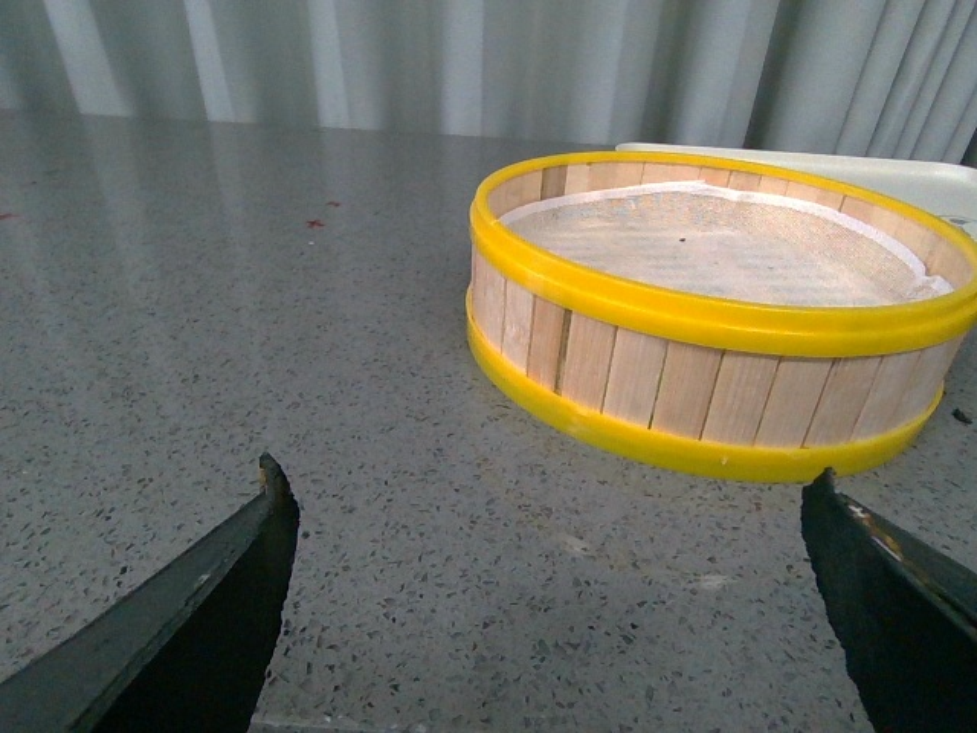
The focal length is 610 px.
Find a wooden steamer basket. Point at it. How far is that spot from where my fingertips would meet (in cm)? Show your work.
Where the fingertips would meet: pixel (541, 503), depth ~ 10.2 cm
Wooden steamer basket: pixel (707, 385), depth ~ 20.2 cm
Ahead = object depth - fingertip depth = 20.2 - 10.2 = 10.0 cm
Right of the fingertips ~ 6.4 cm
Down from the fingertips ~ -1.8 cm
Straight-line distance = sqrt(ahead**2 + right**2 + down**2) = sqrt(10.0**2 + 6.4**2 + (-1.8)**2) = 12.0 cm
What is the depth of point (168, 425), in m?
0.231
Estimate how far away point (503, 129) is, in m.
0.727
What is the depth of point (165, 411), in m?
0.239
